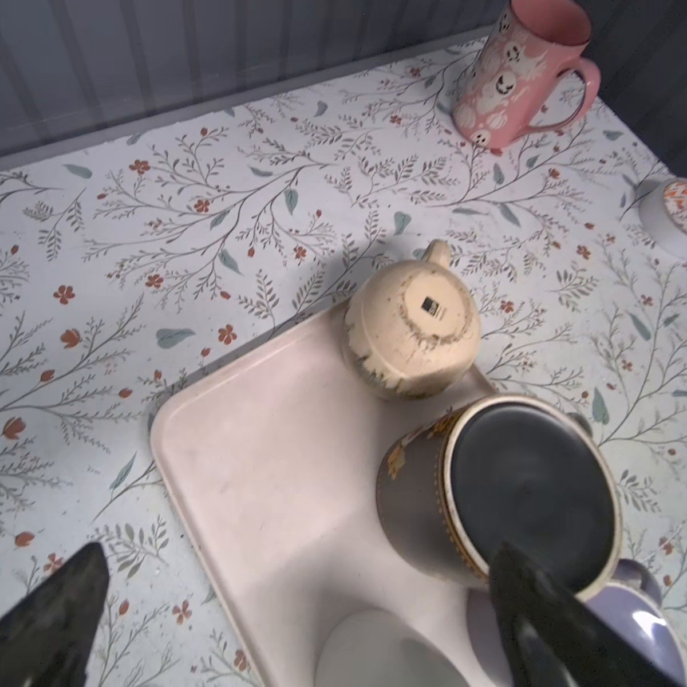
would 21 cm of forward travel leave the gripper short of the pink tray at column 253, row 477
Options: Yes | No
No

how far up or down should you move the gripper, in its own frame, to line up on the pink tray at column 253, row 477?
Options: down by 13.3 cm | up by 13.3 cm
down by 13.3 cm

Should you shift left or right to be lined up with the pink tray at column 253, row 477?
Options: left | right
left

